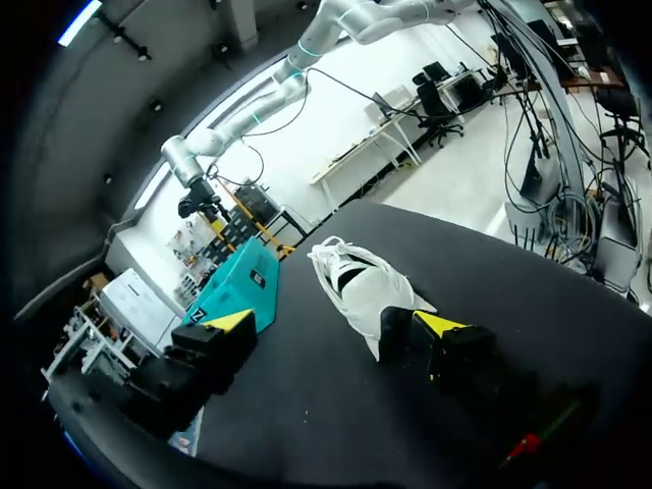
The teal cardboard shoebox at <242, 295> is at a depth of 18.1in.
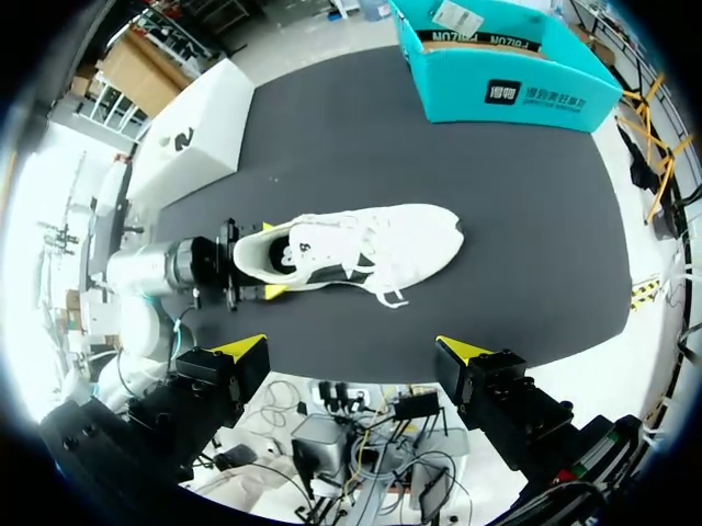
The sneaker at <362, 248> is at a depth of 10.3in.
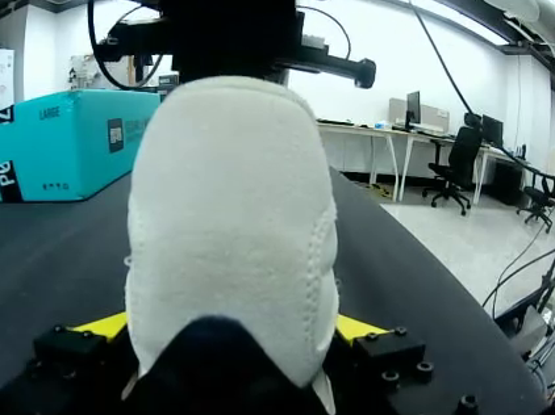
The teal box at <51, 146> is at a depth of 10.9in.
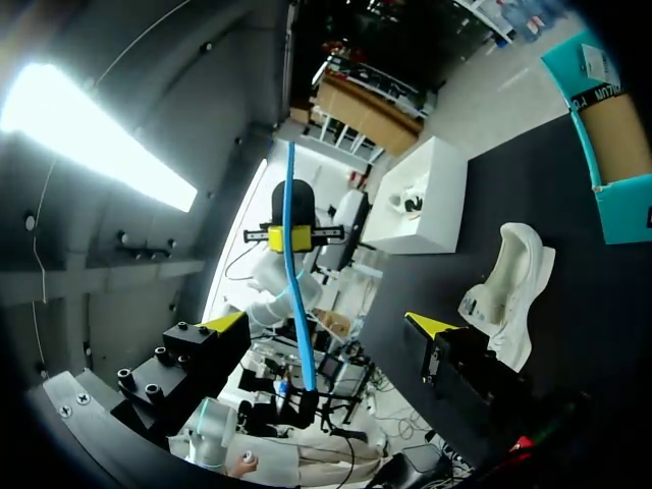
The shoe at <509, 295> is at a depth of 10.7in.
